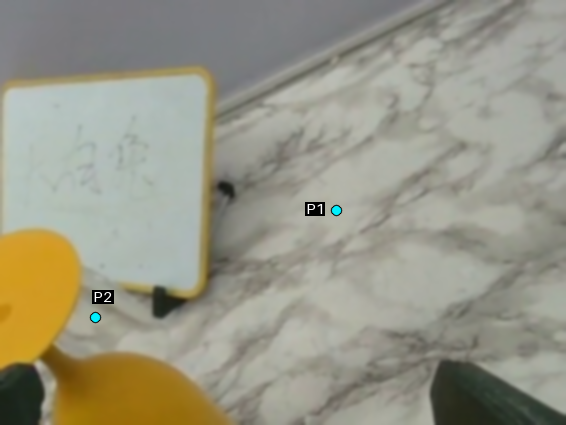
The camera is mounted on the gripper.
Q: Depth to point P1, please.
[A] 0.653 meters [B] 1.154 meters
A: [A] 0.653 meters
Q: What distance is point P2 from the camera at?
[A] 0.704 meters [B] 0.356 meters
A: [A] 0.704 meters
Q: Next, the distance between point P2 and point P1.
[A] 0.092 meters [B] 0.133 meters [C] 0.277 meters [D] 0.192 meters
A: [C] 0.277 meters
